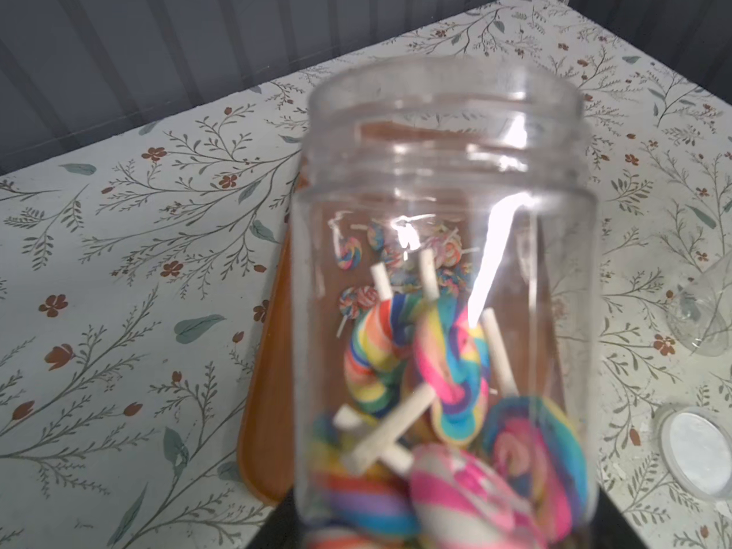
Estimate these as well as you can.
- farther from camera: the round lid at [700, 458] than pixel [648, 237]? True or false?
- false
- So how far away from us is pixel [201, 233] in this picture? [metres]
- 0.347 metres from the camera.
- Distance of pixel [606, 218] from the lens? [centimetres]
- 34.1 centimetres, roughly.
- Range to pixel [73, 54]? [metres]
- It's roughly 0.357 metres from the lens.
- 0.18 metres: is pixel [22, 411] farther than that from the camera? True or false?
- true
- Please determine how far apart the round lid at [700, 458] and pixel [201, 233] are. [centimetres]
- My estimate is 40.7 centimetres.
